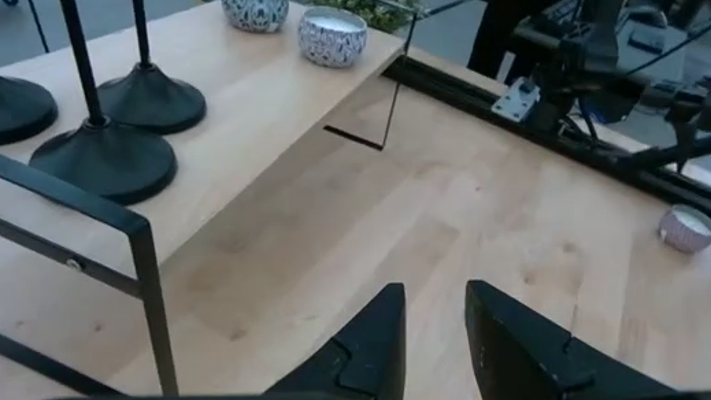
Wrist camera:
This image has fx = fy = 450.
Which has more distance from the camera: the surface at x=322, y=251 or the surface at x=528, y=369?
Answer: The surface at x=322, y=251
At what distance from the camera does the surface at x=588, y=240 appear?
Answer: 517mm
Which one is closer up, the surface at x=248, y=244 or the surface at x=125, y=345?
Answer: The surface at x=125, y=345
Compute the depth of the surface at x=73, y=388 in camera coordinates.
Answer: 302mm
